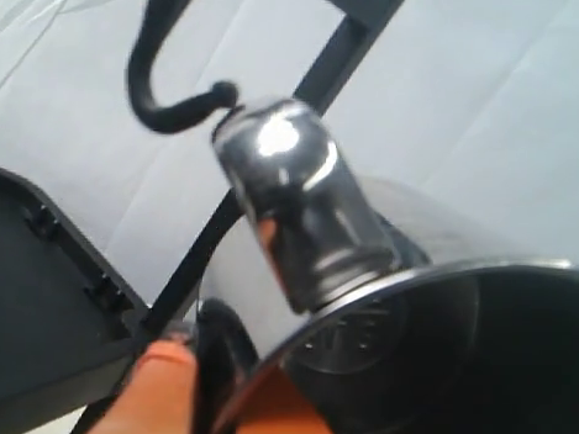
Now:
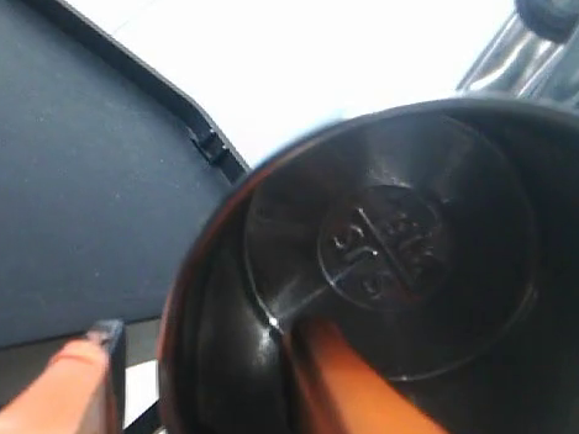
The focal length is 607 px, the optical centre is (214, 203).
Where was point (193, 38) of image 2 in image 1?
[79, 80]
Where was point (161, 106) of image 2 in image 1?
out of view
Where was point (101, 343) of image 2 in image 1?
on the gripper
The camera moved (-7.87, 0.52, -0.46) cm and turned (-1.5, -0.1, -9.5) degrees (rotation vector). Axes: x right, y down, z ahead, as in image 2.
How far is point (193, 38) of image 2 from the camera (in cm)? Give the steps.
In image 1: (79, 80)
Lens distortion: small
With the camera's turn undone = (79, 80) rotated by (1.5, 0.1, 9.5) degrees = (103, 43)
Parallax in x = 103 - 193 = -90 px
Pixels from centre = 103 - 214 = -111 px
Depth = (focal length × move right - pixels from centre × move ahead) / parallax = (607 × (-7.87) - (-111) × (-0.46)) / (-90) = (-4777.09 - 51.06) / (-90) = -4828.15 / (-90) = 53.6 cm
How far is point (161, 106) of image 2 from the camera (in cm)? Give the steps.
In image 1: out of view, so can't triangulate
Estimated depth ≈ 26.6 cm
